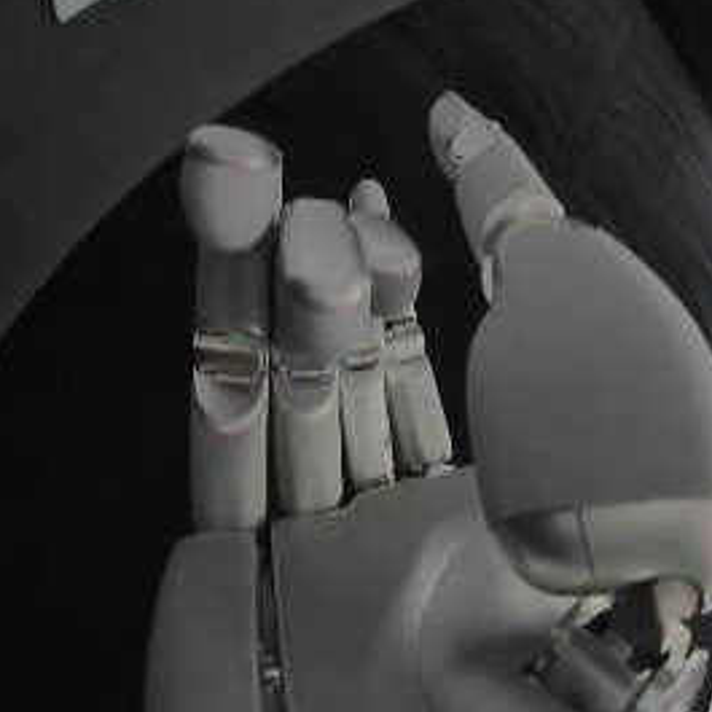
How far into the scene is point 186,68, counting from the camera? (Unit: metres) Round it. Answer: 0.21
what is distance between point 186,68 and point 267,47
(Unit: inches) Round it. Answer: 3
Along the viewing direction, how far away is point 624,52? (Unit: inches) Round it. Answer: 51
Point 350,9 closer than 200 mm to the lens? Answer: no
